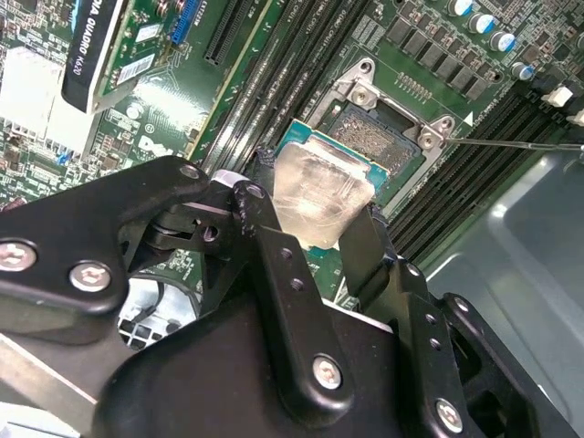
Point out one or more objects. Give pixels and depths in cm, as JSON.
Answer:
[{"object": "cpu", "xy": [322, 182], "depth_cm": 14.3}]

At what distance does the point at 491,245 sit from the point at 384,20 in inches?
5.59

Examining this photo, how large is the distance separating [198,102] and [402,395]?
0.17 m

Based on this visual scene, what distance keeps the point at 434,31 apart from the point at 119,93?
14.7 centimetres

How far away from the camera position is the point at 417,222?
0.23 meters

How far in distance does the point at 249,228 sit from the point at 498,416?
0.253 feet

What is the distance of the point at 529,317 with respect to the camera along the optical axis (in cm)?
17.7

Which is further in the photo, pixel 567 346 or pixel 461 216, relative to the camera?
pixel 461 216

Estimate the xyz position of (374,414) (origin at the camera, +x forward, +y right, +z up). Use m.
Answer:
(0.067, 0.016, -0.037)

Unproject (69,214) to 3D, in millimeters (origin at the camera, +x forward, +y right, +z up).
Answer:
(69, -42, 0)

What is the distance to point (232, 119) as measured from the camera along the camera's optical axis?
0.635 feet

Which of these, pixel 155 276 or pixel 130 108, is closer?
pixel 130 108

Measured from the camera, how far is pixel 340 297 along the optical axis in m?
0.27

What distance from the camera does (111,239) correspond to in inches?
2.71

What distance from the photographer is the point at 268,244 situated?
0.283 ft

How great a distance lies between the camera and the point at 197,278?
0.852 feet

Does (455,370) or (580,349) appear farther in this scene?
(580,349)

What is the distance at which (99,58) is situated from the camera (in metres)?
0.12
